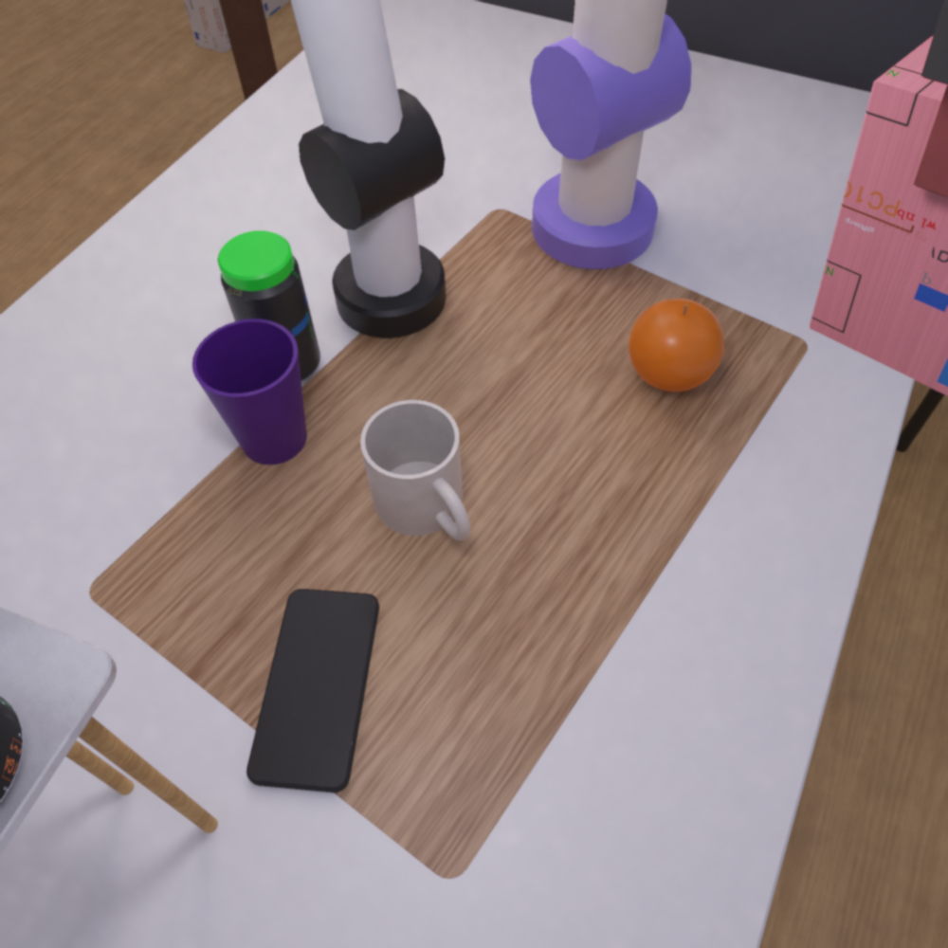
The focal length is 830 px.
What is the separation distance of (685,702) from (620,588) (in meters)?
0.095

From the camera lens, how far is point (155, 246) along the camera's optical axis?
2.814 feet

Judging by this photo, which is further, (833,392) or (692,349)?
(833,392)

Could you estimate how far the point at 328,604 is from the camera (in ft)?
2.010

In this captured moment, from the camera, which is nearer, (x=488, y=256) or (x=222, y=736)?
(x=222, y=736)

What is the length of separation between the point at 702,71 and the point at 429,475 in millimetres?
728

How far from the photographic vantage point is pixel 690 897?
0.505m

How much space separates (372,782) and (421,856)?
2.23 inches

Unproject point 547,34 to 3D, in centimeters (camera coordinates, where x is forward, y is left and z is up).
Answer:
(107.9, -9.5, 57.1)

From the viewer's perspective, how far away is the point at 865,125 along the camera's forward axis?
12.33 inches

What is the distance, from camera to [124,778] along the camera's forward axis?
1.757 feet

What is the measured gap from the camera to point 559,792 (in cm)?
54.2

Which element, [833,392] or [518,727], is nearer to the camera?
[518,727]

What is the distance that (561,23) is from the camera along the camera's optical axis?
1.095m

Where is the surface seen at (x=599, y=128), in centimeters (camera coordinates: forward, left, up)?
(68.7, -10.4, 28.6)

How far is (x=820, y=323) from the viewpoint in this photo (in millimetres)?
387

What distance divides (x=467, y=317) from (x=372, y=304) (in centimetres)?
9.4
